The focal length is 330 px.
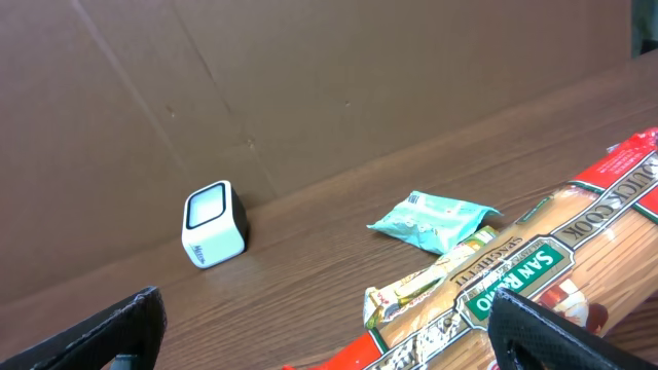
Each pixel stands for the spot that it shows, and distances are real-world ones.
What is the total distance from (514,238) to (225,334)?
1.060 ft

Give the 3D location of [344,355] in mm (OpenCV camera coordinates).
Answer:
(12, 112, 217)

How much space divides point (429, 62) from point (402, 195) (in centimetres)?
24.0

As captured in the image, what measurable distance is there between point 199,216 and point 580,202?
50.0cm

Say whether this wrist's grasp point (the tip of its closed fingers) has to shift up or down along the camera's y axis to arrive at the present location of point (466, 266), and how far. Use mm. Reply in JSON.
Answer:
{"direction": "down", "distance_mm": 22}

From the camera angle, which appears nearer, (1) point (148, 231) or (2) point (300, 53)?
(2) point (300, 53)

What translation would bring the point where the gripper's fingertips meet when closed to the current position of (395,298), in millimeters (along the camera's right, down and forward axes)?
(55, 56, 169)

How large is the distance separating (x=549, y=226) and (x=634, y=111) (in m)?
0.349

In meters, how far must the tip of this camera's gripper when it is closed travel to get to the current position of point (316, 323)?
0.274

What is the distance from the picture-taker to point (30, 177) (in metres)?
0.662

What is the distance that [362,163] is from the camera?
640 mm

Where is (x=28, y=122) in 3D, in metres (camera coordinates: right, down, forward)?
(-0.551, -0.112, 0.611)

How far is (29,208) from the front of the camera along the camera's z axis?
2.277 ft

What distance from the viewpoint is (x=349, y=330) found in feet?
1.052

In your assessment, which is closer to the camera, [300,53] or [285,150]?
[300,53]

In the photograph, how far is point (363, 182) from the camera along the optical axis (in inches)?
22.57

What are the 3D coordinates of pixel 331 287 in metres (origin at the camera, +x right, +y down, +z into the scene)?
(0.006, 0.119, 0.384)

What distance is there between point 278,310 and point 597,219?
0.313 meters

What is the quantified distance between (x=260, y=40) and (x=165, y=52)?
0.163m

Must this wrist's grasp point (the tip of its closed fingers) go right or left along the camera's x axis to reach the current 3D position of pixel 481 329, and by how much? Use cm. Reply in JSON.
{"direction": "right", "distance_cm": 9.0}

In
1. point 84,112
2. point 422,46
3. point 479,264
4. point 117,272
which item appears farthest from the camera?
point 117,272

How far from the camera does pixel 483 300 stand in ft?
0.663

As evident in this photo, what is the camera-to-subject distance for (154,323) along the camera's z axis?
0.090 meters

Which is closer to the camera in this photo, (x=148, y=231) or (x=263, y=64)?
(x=263, y=64)

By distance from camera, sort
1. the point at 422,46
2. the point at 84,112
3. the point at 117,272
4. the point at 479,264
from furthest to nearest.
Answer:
the point at 117,272 > the point at 84,112 > the point at 422,46 > the point at 479,264

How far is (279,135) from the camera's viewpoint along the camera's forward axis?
61.7 cm

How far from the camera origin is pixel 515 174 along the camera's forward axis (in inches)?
16.61
